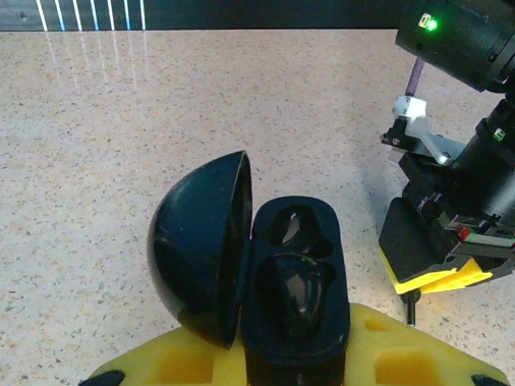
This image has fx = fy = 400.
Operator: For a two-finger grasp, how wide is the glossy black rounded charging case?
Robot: 44mm
